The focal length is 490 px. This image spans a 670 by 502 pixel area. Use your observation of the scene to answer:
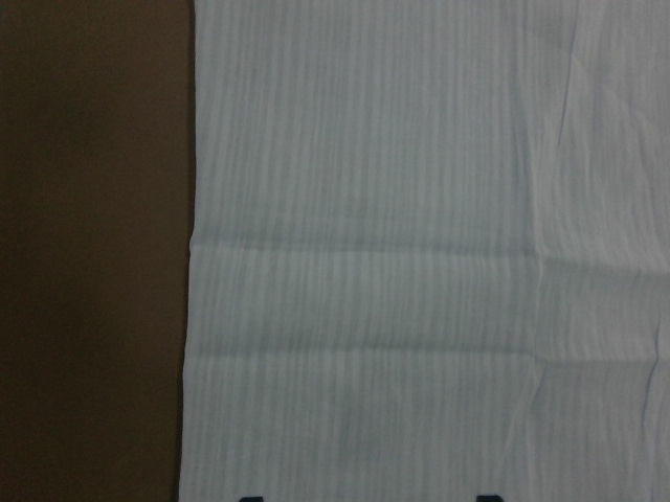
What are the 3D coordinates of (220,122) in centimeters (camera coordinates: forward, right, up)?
(19.8, -4.7, 5.3)

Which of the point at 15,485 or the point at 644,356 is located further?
the point at 644,356

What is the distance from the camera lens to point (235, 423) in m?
0.183

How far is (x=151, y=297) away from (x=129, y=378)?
31 mm

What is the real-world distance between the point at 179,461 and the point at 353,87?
165 mm

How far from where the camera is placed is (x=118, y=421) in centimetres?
18.0

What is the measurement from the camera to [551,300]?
208 millimetres

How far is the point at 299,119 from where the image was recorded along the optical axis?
0.204 m

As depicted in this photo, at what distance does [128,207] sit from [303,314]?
0.264 ft

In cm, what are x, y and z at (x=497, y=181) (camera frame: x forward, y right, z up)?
(21.3, 7.1, 3.2)

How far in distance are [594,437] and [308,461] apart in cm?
12.0

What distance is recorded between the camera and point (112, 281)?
18.7 cm

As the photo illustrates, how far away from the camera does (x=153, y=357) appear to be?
0.607 feet

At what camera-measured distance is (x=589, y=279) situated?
0.689 feet

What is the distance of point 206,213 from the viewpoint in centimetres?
19.3

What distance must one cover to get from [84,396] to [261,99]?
0.440ft

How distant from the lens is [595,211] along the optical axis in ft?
0.710

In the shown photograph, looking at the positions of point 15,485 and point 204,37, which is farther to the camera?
point 204,37

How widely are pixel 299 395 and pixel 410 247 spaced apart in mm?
75

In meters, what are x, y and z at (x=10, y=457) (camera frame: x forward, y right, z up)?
(0.173, -0.116, -0.073)
